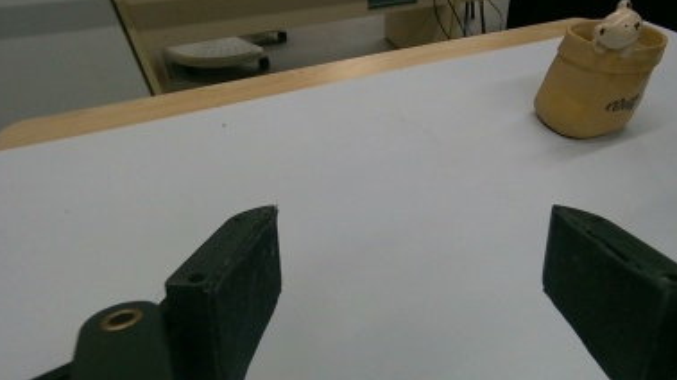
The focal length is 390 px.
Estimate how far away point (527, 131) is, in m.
0.35
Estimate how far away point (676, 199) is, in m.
0.28
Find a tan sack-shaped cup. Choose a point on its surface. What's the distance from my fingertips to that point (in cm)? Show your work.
Where the fingertips would meet: pixel (406, 233), depth ≈ 11.4 cm
Tan sack-shaped cup: pixel (590, 95), depth ≈ 31.0 cm
Forward = object depth − fingertip depth = 31.0 − 11.4 = 19.6 cm
Right of the fingertips ≈ 16.4 cm
Down from the fingertips ≈ -9.7 cm
Straight-line distance = √(forward² + right² + down²) = √(19.6² + 16.4² + (-9.7)²) = 27.3 cm
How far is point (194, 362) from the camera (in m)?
0.07
